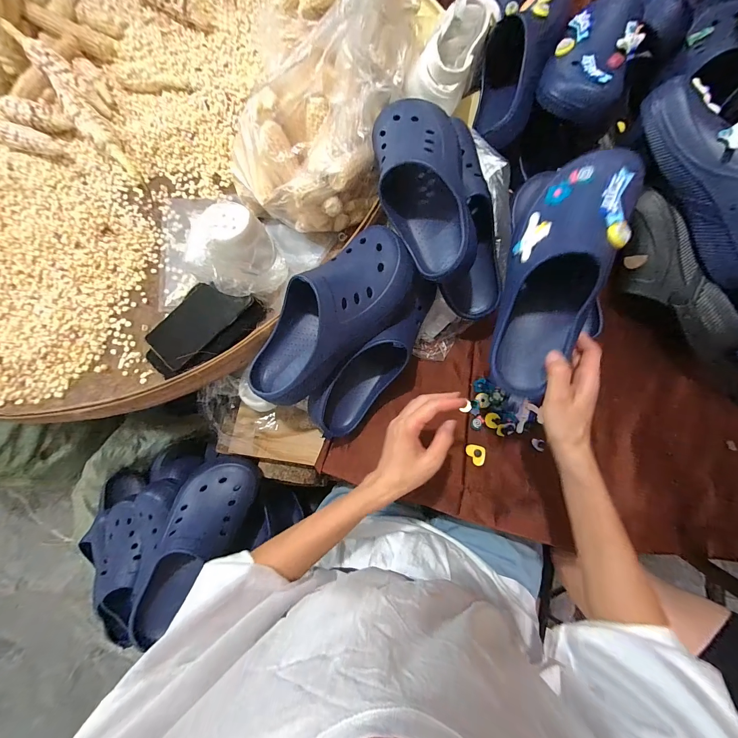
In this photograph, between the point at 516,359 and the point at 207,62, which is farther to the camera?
the point at 207,62

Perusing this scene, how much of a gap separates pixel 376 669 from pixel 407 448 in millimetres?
188

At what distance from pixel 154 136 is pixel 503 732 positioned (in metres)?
0.955

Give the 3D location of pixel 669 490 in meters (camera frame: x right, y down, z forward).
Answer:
(0.445, 0.180, 0.473)

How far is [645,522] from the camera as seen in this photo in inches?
18.29

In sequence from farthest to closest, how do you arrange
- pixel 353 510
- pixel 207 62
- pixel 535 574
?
pixel 207 62
pixel 535 574
pixel 353 510

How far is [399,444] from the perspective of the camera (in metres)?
0.362

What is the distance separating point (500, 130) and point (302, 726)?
0.748m

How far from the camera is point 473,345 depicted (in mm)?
558

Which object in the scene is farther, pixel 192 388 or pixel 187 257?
pixel 192 388

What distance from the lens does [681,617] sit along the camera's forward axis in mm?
526

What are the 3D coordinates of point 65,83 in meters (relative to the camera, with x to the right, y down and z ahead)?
(-0.583, -0.547, 0.613)

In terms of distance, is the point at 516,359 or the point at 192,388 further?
the point at 192,388

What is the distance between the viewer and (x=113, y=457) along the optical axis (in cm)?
86.5

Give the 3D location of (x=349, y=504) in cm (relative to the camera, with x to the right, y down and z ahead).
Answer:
(-2.2, 15.9, 37.5)

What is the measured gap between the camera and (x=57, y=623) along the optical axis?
1.202 m

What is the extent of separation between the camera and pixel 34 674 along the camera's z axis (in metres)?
1.183

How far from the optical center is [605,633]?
0.324 meters

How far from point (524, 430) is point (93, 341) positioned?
0.745 metres

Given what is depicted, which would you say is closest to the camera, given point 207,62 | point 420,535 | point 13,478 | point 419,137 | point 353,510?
point 353,510

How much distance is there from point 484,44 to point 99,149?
0.730m

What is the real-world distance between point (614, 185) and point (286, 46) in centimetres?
54.7

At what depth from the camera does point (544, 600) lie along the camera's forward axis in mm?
598
